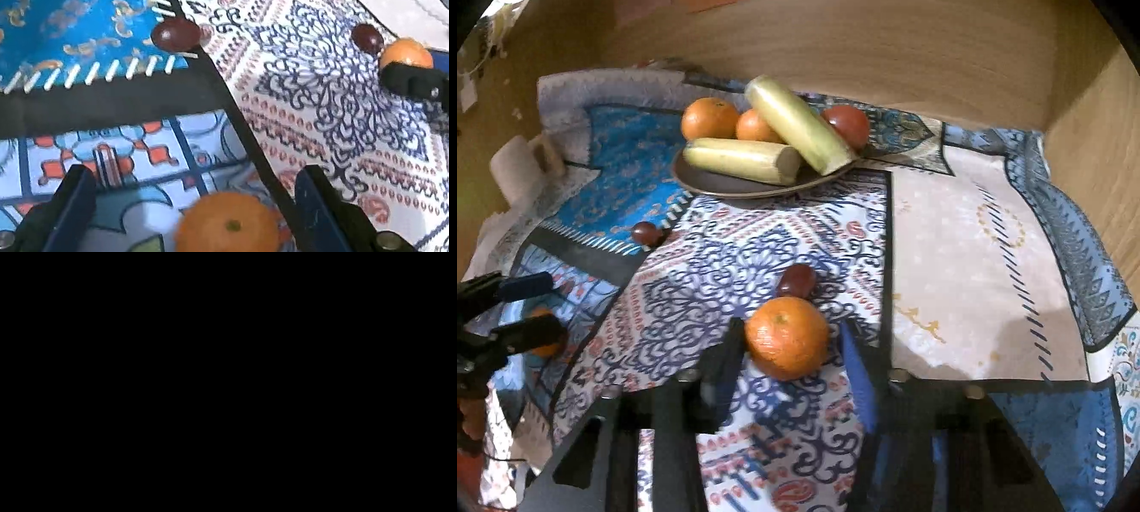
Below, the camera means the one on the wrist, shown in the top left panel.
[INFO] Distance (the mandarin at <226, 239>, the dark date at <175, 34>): 11 cm.
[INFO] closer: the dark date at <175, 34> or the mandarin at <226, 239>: The mandarin.
